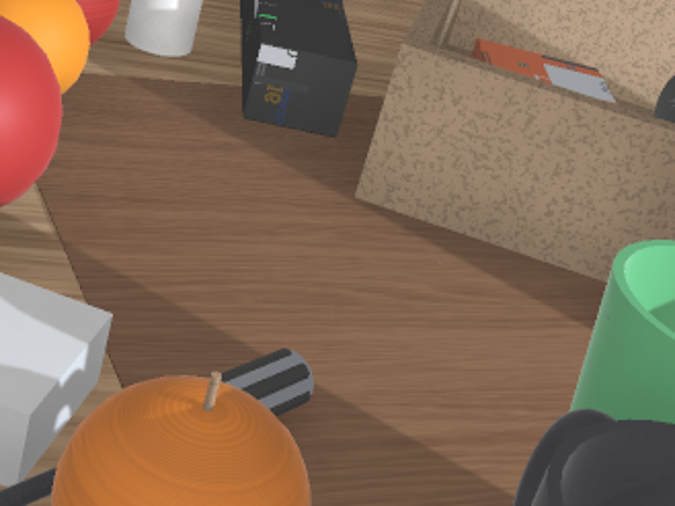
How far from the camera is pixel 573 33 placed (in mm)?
771

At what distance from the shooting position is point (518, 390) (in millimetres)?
467

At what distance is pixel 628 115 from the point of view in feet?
1.743

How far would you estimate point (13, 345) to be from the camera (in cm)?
36.6

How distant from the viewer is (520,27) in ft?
2.545

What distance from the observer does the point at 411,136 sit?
1.814 ft

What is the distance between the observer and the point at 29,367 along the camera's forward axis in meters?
0.359

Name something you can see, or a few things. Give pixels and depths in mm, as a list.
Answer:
- box (294, 39): 609 mm
